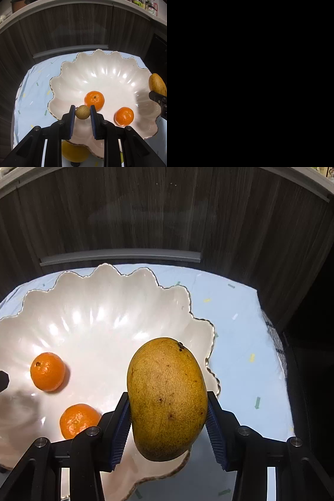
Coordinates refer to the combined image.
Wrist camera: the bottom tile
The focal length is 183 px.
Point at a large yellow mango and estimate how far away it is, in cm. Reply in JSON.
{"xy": [167, 398], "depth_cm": 9.3}
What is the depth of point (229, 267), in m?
0.519
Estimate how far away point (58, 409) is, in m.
0.181
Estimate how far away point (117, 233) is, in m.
0.444
